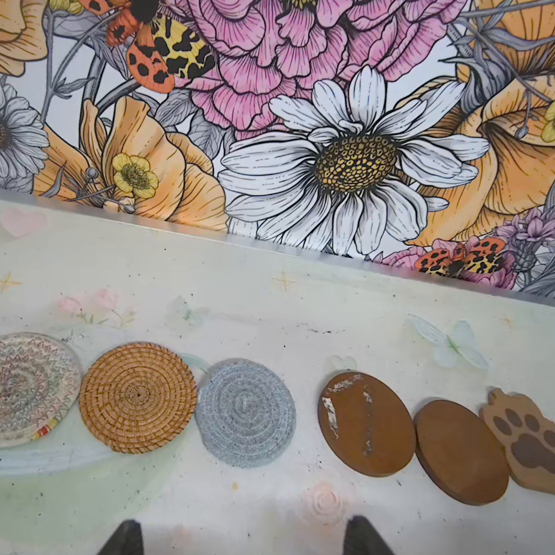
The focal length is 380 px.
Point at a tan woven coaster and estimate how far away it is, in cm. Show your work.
Location: (137, 396)
Endpoints: (102, 442), (173, 352)
Size in the image = √((173 − 102)² + (442 − 352)²) = 115 px
Physical size ≈ 10.5 cm
Distance from the camera = focal length × physical size / size in the image = 380 × 10.5 / 115 = 34.7 cm
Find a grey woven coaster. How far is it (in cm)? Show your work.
Location: (245, 413)
Endpoints: (239, 466), (252, 361)
Size in the image = √((252 − 239)² + (466 − 361)²) = 106 px
Physical size ≈ 10.8 cm
Distance from the camera = focal length × physical size / size in the image = 380 × 10.8 / 106 = 38.7 cm
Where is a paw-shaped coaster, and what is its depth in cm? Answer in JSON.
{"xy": [528, 441], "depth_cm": 45.8}
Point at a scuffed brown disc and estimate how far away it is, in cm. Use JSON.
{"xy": [365, 424], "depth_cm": 40.4}
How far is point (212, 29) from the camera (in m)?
0.388
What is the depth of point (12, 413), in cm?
32.3
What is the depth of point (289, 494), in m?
0.351
